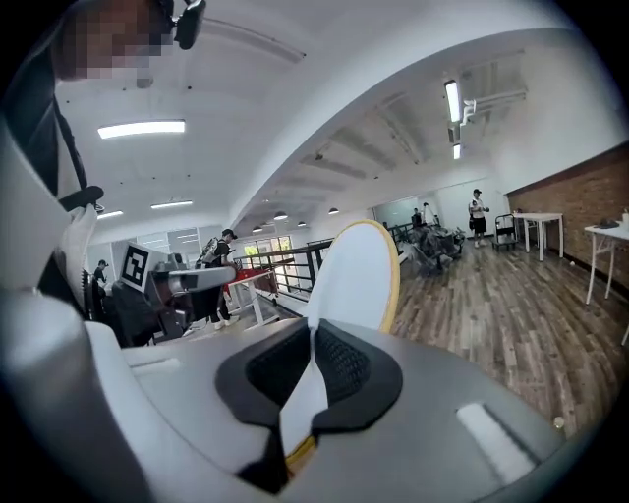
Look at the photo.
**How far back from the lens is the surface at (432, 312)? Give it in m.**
Roughly 1.37 m.

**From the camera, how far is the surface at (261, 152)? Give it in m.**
Roughly 2.27 m.

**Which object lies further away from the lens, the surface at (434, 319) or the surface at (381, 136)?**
The surface at (381, 136).

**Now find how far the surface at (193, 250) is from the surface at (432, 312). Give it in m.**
Roughly 6.43 m.

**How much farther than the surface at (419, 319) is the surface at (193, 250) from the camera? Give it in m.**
Roughly 3.01 m.

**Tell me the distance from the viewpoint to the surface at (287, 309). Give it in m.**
Roughly 2.29 m.

